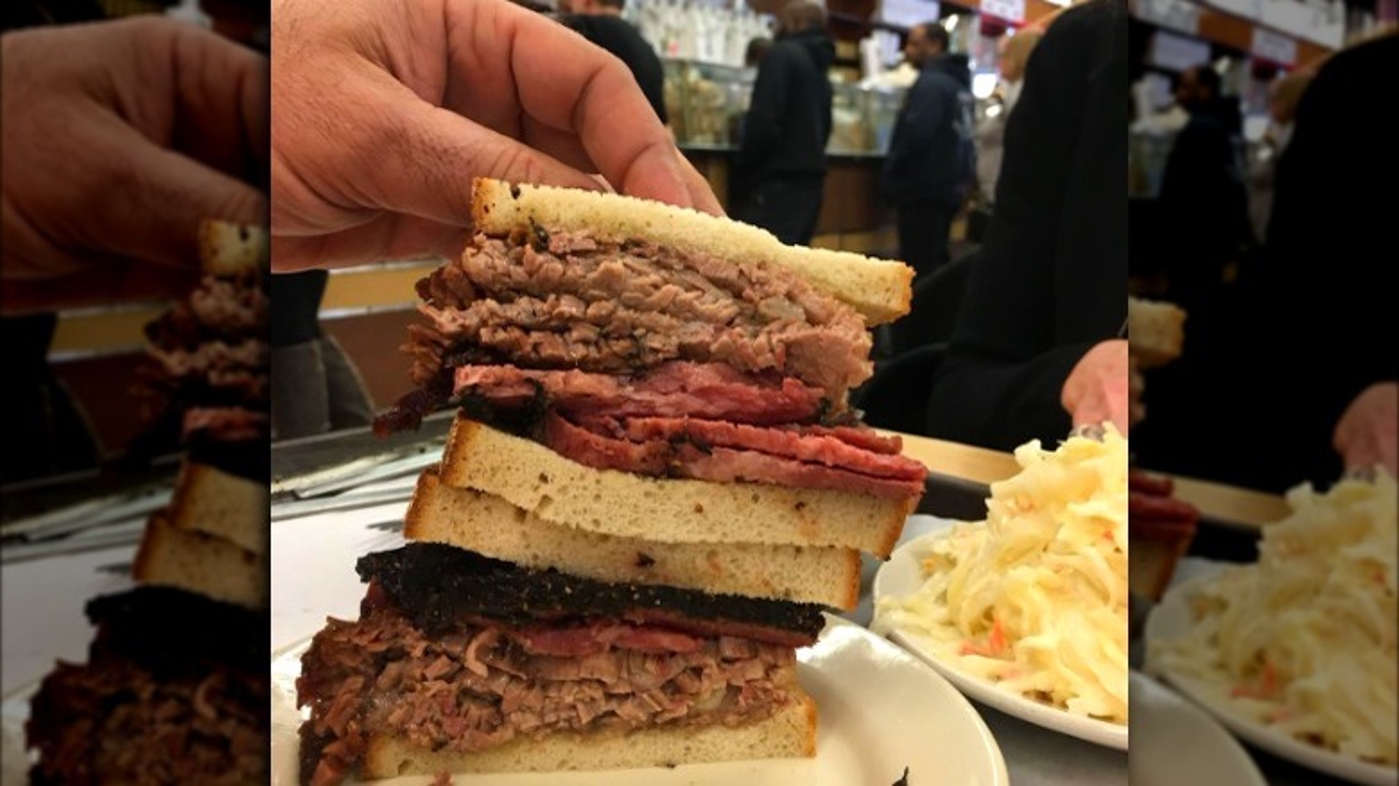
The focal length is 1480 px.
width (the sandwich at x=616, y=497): 5.1 inches.
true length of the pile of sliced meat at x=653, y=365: 5.3 inches.
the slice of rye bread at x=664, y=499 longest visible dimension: 4.8 inches.
